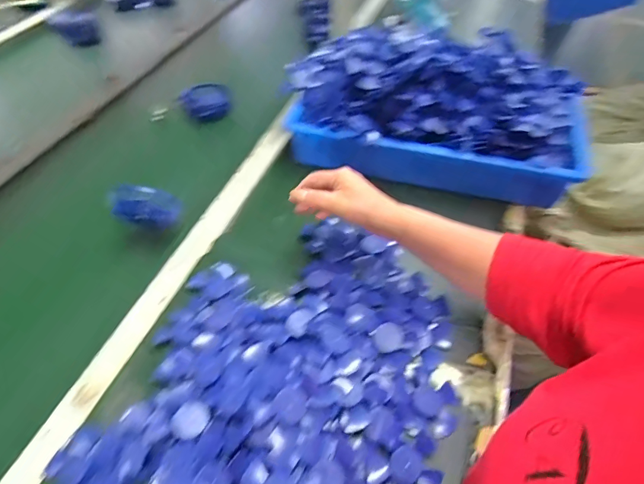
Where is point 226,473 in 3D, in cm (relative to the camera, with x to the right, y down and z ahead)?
(-8.3, 20.1, 34.3)

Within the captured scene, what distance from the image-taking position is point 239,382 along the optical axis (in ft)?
1.292

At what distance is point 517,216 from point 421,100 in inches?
8.39

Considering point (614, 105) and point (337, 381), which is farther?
point (614, 105)

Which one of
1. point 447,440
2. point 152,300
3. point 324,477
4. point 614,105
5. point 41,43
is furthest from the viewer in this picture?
point 614,105

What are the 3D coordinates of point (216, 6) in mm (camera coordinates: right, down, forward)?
(-276, -614, 1098)

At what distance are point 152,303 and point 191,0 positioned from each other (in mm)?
908

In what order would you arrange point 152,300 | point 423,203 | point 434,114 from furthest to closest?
point 423,203 > point 434,114 > point 152,300

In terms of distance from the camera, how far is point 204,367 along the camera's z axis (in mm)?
417

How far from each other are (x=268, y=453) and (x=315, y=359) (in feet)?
0.323

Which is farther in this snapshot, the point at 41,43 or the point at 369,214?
the point at 41,43

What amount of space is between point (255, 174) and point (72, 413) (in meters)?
0.402

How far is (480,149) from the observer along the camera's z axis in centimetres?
57.3

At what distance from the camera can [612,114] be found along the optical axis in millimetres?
1120

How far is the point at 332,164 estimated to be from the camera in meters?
0.659

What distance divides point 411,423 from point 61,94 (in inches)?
41.52

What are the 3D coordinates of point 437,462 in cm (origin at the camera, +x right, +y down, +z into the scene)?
(11.1, 21.2, 38.5)

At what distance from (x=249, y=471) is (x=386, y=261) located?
0.307 metres

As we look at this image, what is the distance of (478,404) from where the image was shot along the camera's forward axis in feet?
1.418

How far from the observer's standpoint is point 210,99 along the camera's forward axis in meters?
0.775

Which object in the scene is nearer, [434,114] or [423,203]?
[434,114]

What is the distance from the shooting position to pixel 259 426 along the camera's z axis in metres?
0.362

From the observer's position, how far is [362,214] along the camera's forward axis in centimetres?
46.2
